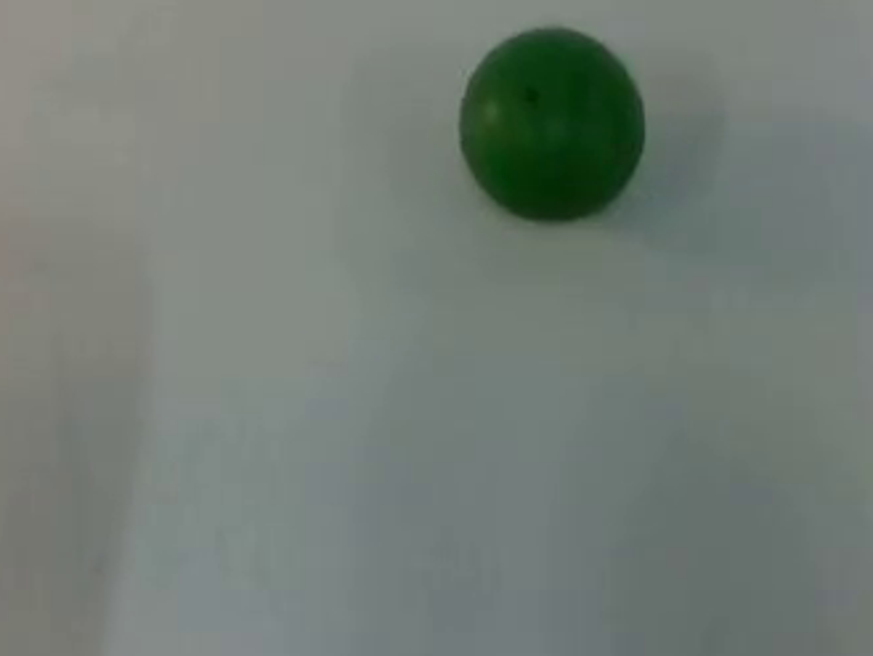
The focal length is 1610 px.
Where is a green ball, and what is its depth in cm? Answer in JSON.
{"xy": [550, 120], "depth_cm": 36.9}
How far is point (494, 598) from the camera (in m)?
0.376
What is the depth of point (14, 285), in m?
0.398
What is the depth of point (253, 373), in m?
0.392
